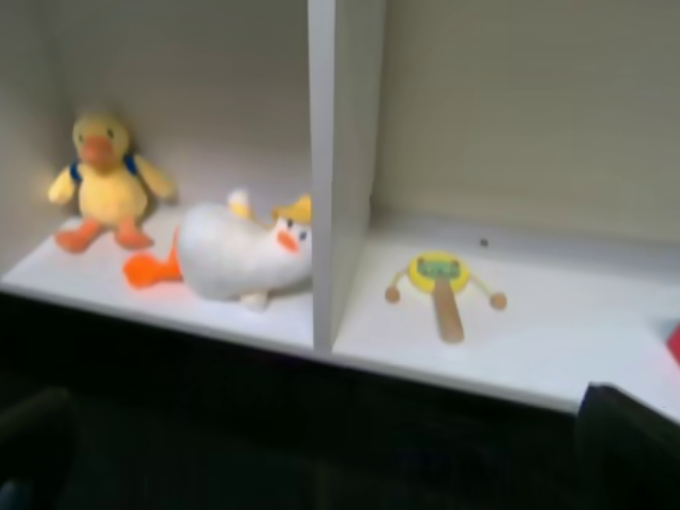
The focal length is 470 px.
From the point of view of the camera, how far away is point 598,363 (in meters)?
0.349

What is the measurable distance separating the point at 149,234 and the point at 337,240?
235mm

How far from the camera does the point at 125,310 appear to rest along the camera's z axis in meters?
0.378

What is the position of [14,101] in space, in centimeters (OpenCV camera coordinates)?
(-28.9, -13.7, 38.6)

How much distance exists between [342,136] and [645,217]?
339 mm

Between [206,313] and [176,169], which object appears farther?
[176,169]

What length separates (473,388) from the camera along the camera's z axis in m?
0.336

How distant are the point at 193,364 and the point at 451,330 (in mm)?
245

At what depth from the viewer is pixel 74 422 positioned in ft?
0.276

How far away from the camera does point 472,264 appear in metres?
0.436

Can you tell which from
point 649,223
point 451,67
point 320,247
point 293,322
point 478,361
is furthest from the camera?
point 649,223

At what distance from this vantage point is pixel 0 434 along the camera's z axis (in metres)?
0.066

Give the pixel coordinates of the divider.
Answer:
(340, 169)

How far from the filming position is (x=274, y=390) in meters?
0.421

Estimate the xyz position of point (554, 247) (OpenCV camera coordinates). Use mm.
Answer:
(201, -7, 457)

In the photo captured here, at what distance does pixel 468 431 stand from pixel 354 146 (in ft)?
0.837

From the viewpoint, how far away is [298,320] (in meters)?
0.370

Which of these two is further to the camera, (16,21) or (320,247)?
(16,21)
